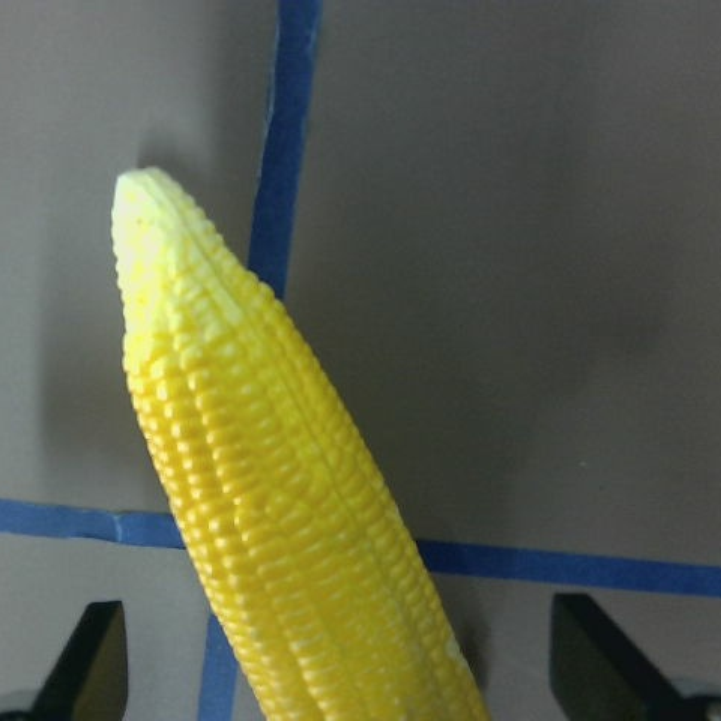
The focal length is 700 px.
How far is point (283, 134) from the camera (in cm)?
17.0
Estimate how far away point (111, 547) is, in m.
0.196
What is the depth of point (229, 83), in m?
0.168
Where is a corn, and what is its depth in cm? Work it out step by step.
Location: (277, 479)
Edges: (173, 511), (353, 424)
Size in pixels = sqrt((353 - 173)^2 + (511 - 424)^2) = 200 px
Actual size: about 4.5 cm
Depth = focal length * actual size / size in pixels = 700 * 4.5 / 200 = 15.8 cm
